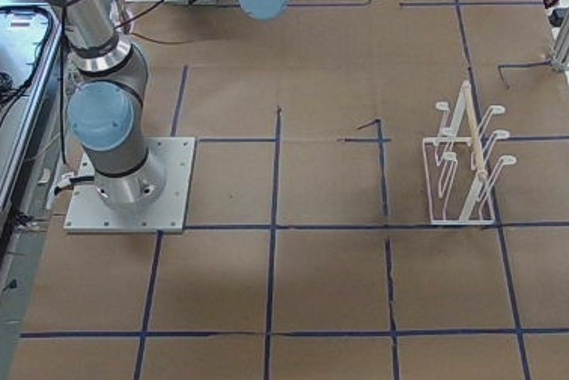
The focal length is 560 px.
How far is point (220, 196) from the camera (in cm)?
122.4
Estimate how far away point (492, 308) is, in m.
1.083
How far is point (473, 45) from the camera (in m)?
1.451
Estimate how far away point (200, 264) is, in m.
1.143
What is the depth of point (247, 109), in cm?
135.2
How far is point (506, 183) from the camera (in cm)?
123.0
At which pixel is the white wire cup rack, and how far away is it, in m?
(459, 174), 1.247 m
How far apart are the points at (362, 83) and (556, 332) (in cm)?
75.2
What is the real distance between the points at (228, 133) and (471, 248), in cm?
61.9
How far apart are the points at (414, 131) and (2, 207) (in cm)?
156.4
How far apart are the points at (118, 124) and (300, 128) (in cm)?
43.6
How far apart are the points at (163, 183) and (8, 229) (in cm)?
117.8
